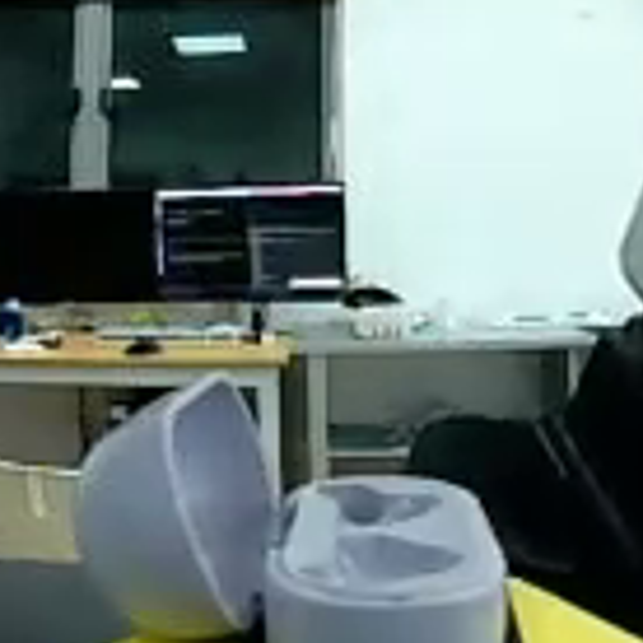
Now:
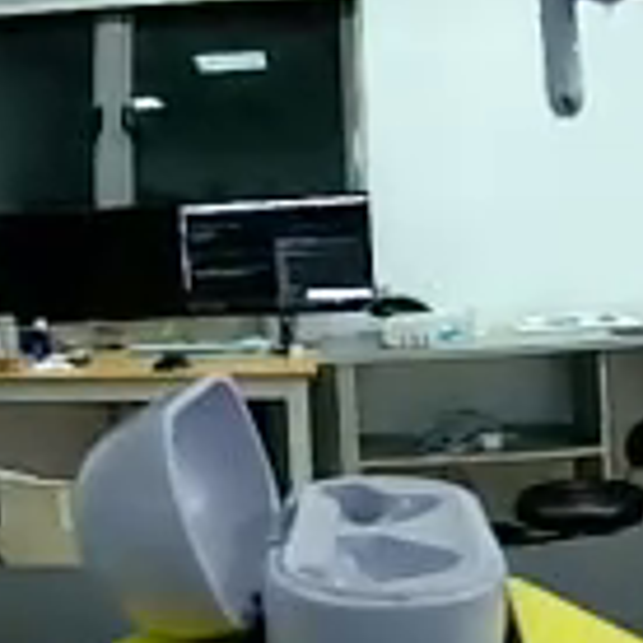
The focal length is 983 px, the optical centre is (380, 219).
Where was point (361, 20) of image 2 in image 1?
[341, 10]
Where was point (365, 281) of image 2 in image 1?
[338, 271]
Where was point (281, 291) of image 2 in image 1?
[254, 278]
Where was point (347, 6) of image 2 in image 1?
out of view
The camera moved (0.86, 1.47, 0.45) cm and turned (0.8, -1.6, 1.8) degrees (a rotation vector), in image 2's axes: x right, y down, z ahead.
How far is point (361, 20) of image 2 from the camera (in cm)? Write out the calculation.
Match in image 1: (341, 10)
Lens distortion: small
With the camera's turn undone = (341, 10) rotated by (-0.8, 1.6, -1.8) degrees = (362, 25)
Shift in y = 25 - 20 = 5 px, too small to triangulate
Estimated depth ~ 299.0 cm
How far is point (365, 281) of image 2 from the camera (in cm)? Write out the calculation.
Match in image 1: (338, 271)
Lens distortion: small
With the camera's turn undone = (338, 271) rotated by (-0.8, 1.6, -1.8) degrees = (367, 286)
Shift in y = 286 - 281 = 5 px, too small to triangulate
Estimated depth ~ 269.9 cm
